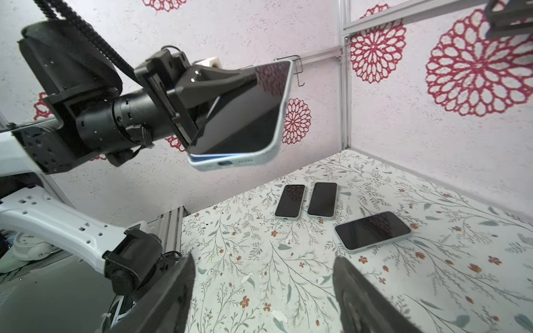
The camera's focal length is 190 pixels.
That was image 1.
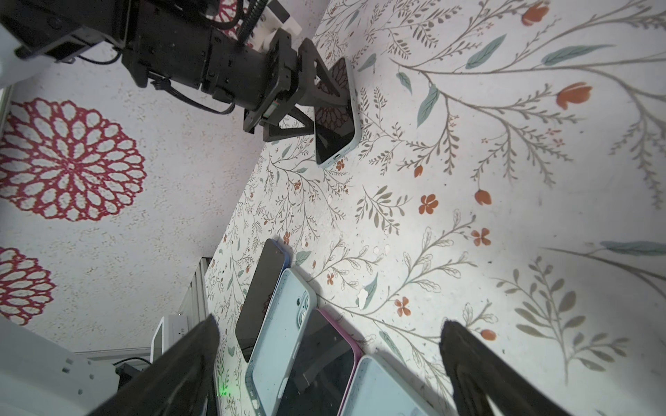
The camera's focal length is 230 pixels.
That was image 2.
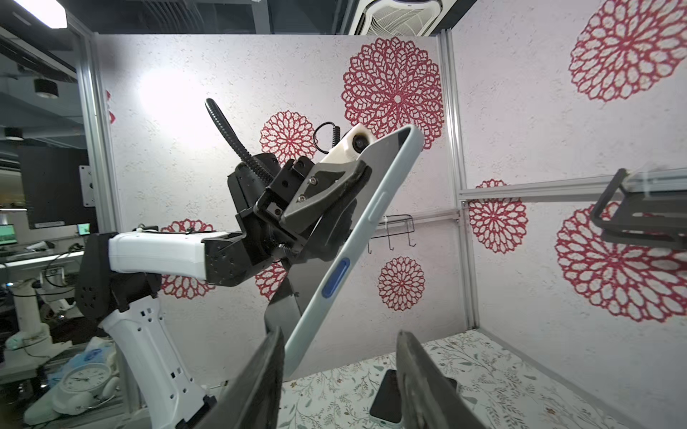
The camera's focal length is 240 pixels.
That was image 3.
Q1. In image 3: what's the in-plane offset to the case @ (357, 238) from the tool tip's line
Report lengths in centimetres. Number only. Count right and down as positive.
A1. [1.0, -1.7]

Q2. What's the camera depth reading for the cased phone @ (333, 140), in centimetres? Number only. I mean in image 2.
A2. 29.8

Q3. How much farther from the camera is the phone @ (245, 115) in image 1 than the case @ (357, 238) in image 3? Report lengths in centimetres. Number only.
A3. 2.8

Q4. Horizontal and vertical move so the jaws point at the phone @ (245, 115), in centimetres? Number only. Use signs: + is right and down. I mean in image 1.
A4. [-1.5, -5.0]

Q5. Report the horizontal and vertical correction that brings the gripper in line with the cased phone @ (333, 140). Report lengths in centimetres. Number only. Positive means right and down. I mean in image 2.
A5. [0.7, -1.9]

